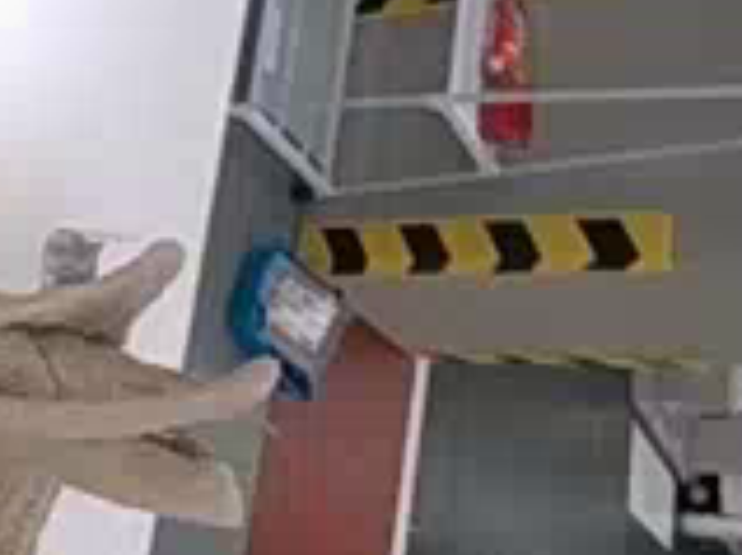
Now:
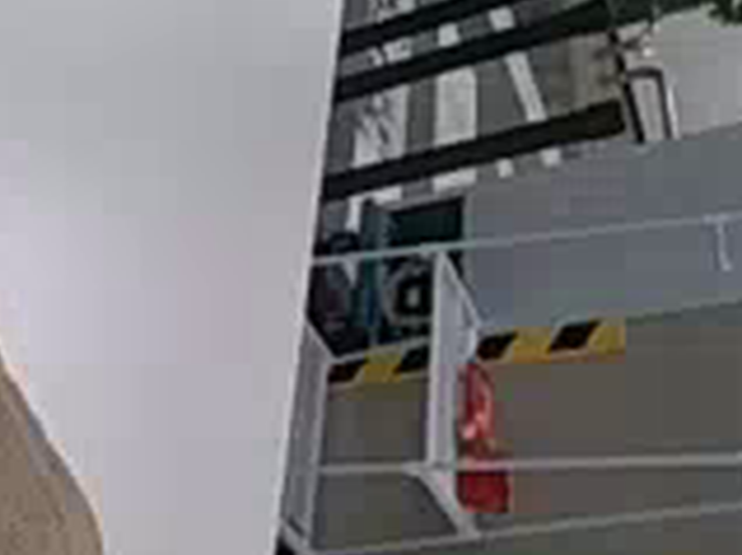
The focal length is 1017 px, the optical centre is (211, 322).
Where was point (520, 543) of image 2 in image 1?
[538, 179]
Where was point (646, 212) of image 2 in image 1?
out of view
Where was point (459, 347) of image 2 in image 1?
out of view
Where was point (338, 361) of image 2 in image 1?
out of view
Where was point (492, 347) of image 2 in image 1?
out of view
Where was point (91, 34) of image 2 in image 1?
out of view
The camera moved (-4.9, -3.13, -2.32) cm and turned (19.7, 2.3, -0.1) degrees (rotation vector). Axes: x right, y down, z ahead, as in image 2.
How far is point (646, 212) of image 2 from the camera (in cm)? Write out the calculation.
Same point in image 1: out of view, so can't triangulate
Depth ≈ 247.7 cm
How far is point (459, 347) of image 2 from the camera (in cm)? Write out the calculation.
Same point in image 1: out of view, so can't triangulate
Depth ≈ 215.3 cm
